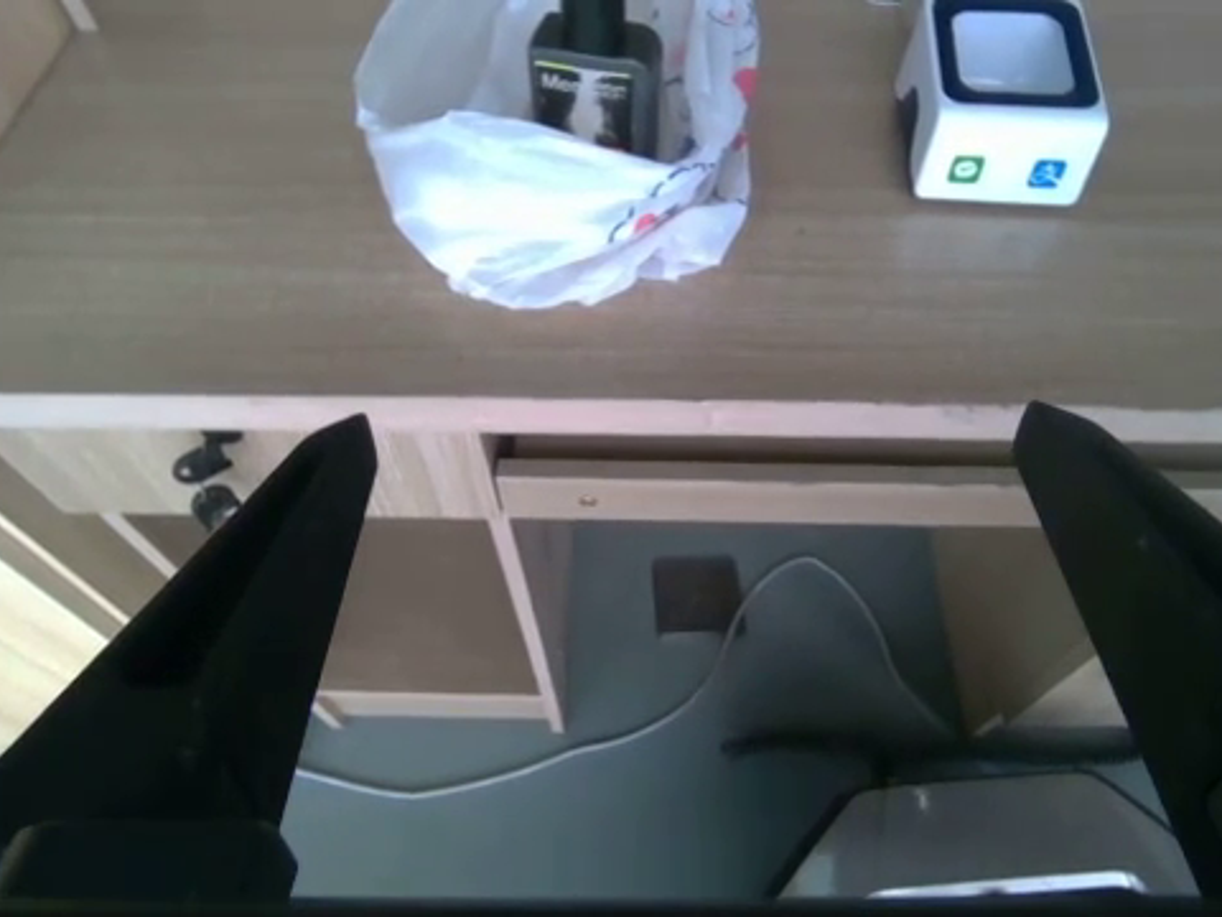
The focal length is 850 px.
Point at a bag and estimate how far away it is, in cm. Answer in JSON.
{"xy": [548, 217], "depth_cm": 39.9}
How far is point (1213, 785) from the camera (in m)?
0.09
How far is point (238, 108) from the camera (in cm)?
53.6
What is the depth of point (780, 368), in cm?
41.5
